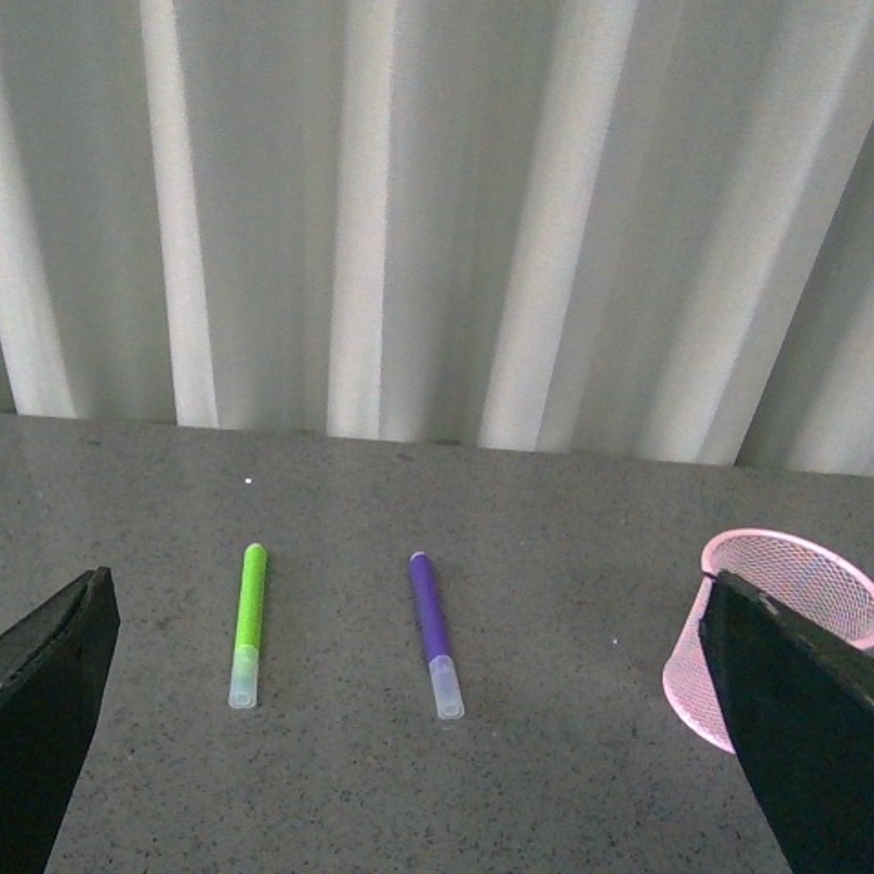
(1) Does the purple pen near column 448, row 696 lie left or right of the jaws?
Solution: right
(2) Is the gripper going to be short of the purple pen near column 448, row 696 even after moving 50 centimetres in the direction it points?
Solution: no
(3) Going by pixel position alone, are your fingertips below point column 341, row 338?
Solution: yes
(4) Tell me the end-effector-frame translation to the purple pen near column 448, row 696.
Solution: right: 5.8 centimetres, then down: 27.3 centimetres, then forward: 22.1 centimetres
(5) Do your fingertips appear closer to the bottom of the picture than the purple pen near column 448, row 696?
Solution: no
